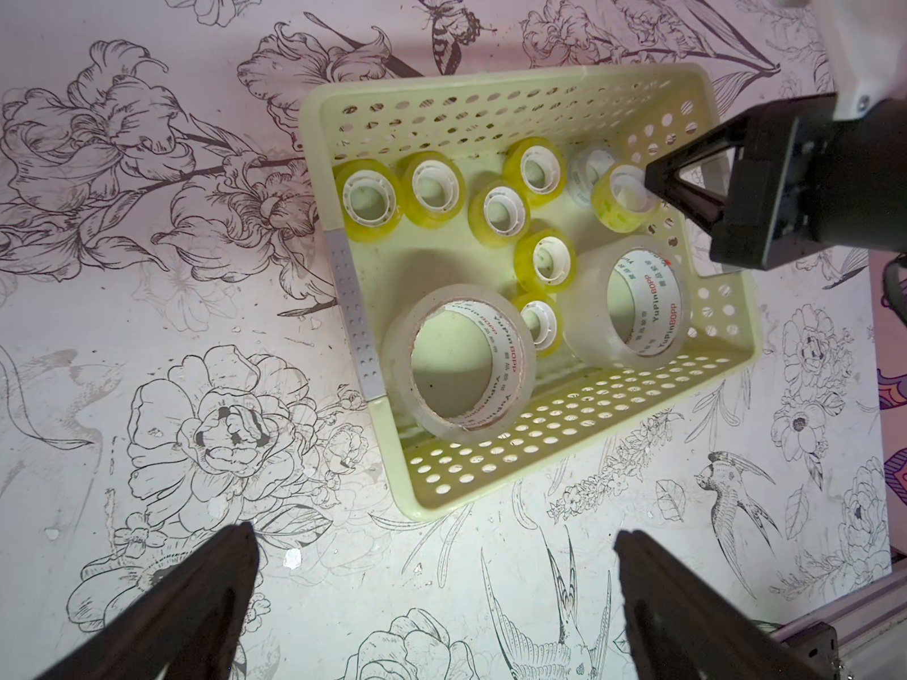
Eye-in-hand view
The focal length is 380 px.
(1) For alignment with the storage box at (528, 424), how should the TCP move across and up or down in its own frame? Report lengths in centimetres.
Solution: right by 6.4, then down by 8.3
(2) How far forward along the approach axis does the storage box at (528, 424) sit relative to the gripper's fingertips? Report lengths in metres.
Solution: 0.147
